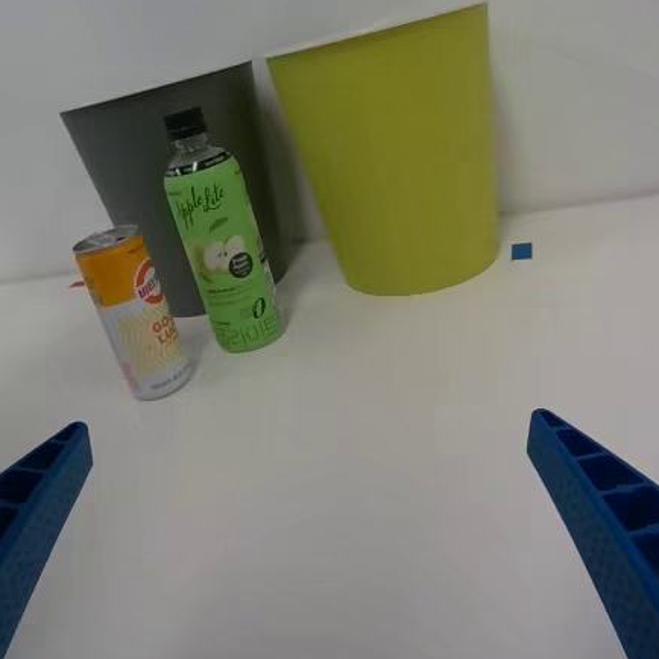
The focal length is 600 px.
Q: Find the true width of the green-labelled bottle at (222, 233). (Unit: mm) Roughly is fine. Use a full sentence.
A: The physical width of the green-labelled bottle at (222, 233) comes out to 61 millimeters.
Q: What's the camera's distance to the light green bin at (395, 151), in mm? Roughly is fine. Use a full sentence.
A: In this image, the depth of the light green bin at (395, 151) is roughly 479 millimeters.
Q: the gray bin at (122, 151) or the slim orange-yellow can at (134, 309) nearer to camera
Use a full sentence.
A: Of the gray bin at (122, 151) and the slim orange-yellow can at (134, 309), the lower depth value goes to the slim orange-yellow can.
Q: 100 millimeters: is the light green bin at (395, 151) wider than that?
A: Yes.
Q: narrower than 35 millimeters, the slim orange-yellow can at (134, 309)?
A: No.
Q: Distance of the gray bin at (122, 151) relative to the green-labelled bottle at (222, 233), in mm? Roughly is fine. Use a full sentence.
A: distance from the green-labelled bottle at (222, 233) to the gray bin at (122, 151) is roughly 134 millimeters
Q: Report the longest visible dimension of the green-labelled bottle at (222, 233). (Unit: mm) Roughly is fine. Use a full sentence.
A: The object referred to as the green-labelled bottle at (222, 233) is roughly 186 millimeters long.
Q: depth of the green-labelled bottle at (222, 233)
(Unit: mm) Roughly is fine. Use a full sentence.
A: The estimated depth of the green-labelled bottle at (222, 233) from the camera is 474 millimeters.
